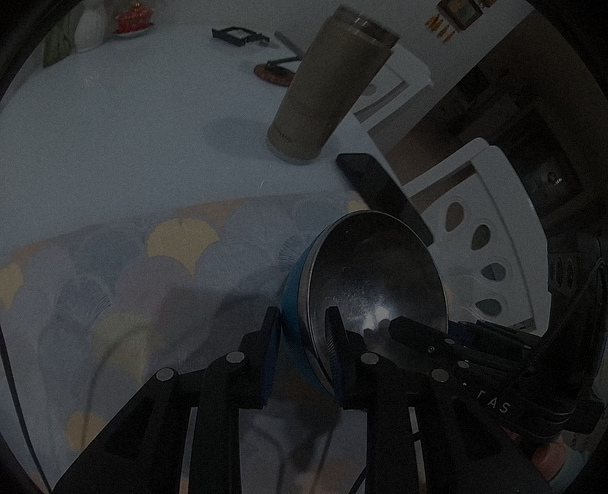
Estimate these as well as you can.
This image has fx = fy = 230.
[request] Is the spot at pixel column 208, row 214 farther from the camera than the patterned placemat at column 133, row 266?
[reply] yes
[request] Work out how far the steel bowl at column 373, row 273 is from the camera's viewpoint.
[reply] 16.3 centimetres
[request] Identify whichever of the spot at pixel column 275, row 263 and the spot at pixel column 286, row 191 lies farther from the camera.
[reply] the spot at pixel column 286, row 191
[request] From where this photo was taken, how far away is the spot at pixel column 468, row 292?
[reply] 32.4 centimetres
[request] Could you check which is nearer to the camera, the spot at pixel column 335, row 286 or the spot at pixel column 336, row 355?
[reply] the spot at pixel column 336, row 355
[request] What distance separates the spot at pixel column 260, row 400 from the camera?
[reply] 6.4 centimetres
